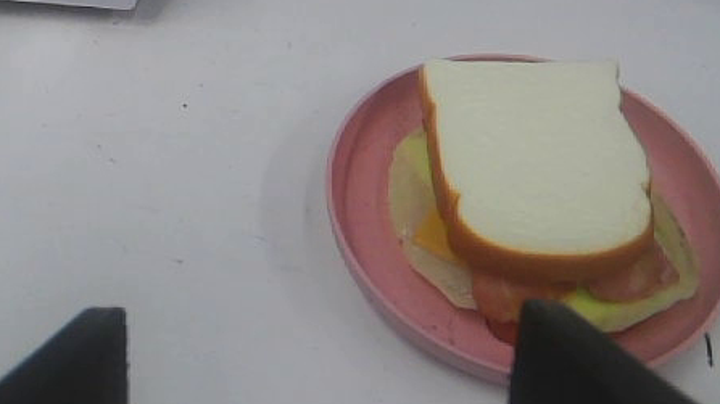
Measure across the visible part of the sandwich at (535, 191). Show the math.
Physical size ~ 13.0 cm
Edge pixels: (401, 247), (641, 148)
Apparent size = sqrt((641 - 401)**2 + (247 - 148)**2) = 260 px
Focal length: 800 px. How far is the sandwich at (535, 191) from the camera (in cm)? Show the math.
Depth = focal length * physical size / apparent size = 800 * 13.0 / 260 = 40.0 cm
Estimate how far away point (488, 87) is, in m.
0.434
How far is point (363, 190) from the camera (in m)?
0.444
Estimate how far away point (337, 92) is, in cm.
50.6
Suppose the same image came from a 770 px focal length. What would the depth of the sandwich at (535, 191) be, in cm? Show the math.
Depth = focal length * physical size / apparent size = 770 * 13.0 / 260 = 38.5 cm
